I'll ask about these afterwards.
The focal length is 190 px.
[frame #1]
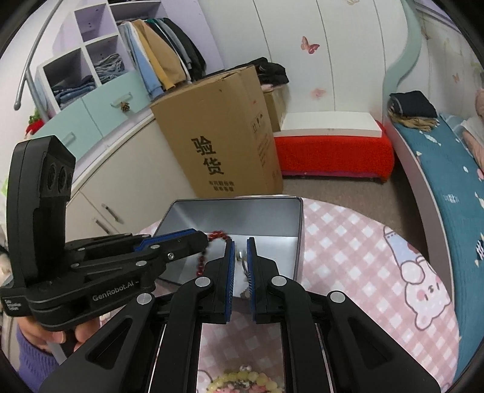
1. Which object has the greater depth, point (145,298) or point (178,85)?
Measured from the camera, the farther of point (145,298) and point (178,85) is point (178,85).
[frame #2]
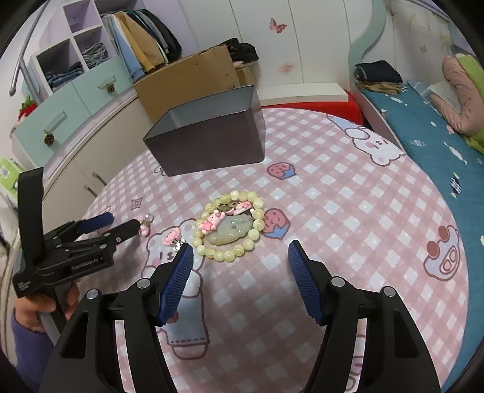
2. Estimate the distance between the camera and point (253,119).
Relative to the camera, point (253,119) sits at a depth of 18.0 centimetres.
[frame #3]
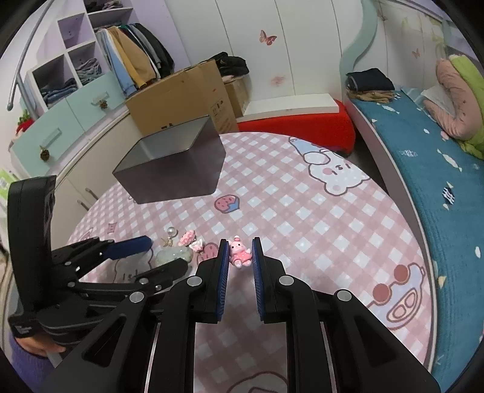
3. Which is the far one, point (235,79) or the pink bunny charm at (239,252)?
Checking point (235,79) against the pink bunny charm at (239,252), the farther from the camera turns out to be point (235,79).
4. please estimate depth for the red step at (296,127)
Seen from the camera, the red step at (296,127) lies at a depth of 110.2 centimetres.
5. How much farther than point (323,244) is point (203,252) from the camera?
Point (203,252) is more remote from the camera than point (323,244) by 3.0 centimetres.
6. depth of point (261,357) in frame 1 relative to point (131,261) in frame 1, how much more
Relative to the camera, point (261,357) in frame 1 is deeper than point (131,261) in frame 1 by 3.0 centimetres.
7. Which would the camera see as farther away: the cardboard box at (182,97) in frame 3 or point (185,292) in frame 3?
Comparing how far the cardboard box at (182,97) in frame 3 and point (185,292) in frame 3 are from the camera, the farther is the cardboard box at (182,97) in frame 3.
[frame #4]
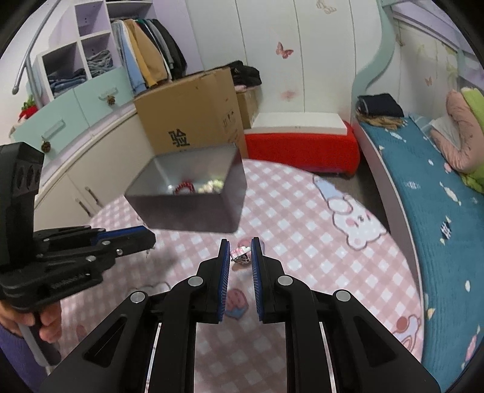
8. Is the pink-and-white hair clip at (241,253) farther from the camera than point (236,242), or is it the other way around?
Comparing the pink-and-white hair clip at (241,253) with point (236,242), the object at greater depth is point (236,242).
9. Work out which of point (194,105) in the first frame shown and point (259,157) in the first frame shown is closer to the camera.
From the camera's viewpoint, the closer of point (194,105) in the first frame shown and point (259,157) in the first frame shown is point (194,105) in the first frame shown.
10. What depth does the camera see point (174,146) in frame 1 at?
The distance between the lens and point (174,146) in frame 1 is 90.1 centimetres.
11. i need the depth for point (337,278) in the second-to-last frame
Point (337,278) in the second-to-last frame appears at a camera distance of 12.4 centimetres.
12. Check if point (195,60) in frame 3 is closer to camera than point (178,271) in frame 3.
no
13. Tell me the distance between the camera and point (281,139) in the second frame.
Point (281,139) in the second frame lies at roughly 23.7 centimetres from the camera.
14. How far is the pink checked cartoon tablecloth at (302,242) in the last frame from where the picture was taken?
The image puts the pink checked cartoon tablecloth at (302,242) in the last frame at a depth of 19.7 centimetres.
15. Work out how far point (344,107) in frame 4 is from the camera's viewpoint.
The distance between the camera and point (344,107) in frame 4 comes out to 114.5 centimetres.
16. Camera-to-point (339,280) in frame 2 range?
The camera depth at point (339,280) in frame 2 is 7.3 centimetres.
